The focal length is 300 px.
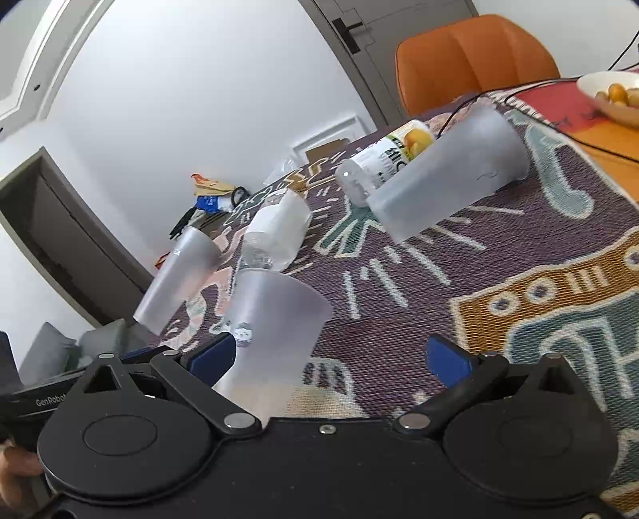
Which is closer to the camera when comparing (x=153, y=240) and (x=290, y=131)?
(x=290, y=131)

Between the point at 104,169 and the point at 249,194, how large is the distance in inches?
55.04

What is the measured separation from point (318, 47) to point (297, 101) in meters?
0.371

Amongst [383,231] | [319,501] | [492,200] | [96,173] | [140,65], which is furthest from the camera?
[96,173]

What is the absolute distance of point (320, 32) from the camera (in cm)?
128.9

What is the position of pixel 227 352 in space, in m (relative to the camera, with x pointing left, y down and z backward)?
(0.044, 0.039, -0.123)

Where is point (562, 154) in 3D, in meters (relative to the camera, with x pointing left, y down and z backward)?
(-0.241, -0.115, -0.220)

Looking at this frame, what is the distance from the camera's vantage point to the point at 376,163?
1.088 ft

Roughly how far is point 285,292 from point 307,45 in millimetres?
1718

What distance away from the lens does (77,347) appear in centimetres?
151.9

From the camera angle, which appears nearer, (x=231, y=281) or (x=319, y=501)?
(x=319, y=501)

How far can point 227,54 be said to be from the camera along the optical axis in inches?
55.28

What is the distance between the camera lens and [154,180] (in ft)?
6.600

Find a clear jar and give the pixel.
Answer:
(276,232)

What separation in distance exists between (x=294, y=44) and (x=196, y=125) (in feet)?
2.793

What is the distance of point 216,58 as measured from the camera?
142.1cm

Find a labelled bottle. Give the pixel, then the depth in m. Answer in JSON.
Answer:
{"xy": [387, 160], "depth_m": 0.331}

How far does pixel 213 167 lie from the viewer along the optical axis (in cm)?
193.3

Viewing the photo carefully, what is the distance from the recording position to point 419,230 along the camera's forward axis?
0.270 m
